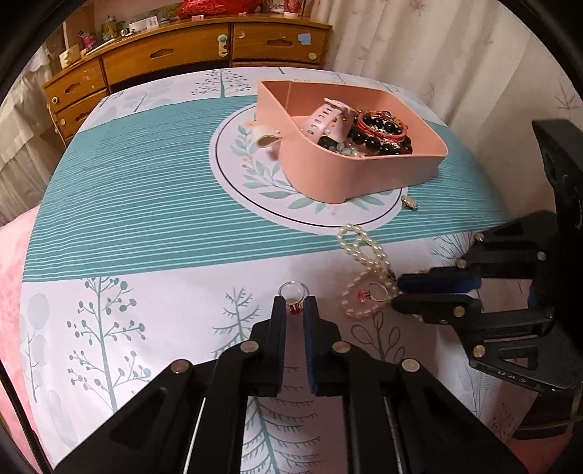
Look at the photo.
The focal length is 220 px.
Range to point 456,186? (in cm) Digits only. 22.5
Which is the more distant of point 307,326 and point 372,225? point 372,225
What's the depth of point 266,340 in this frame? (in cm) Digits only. 8.5
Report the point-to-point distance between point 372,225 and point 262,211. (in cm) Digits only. 8.7
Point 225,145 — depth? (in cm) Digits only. 18.9
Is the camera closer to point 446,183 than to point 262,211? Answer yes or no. No
